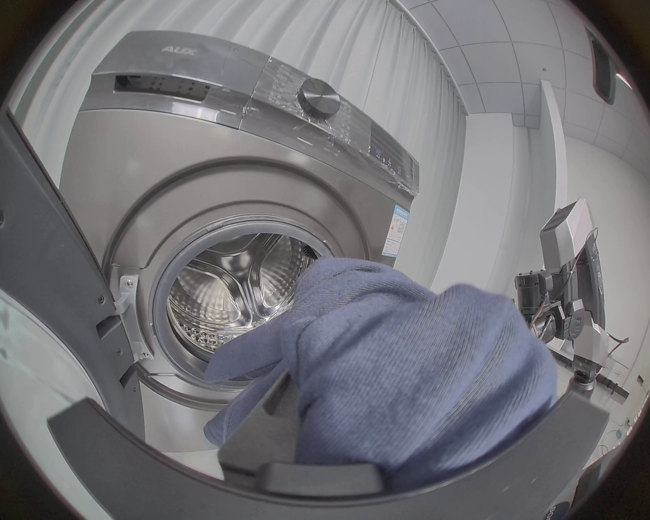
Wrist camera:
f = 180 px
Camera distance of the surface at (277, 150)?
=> approximately 18.8 cm
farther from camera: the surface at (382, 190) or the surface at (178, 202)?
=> the surface at (382, 190)
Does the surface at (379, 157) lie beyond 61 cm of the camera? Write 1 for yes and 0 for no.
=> 0
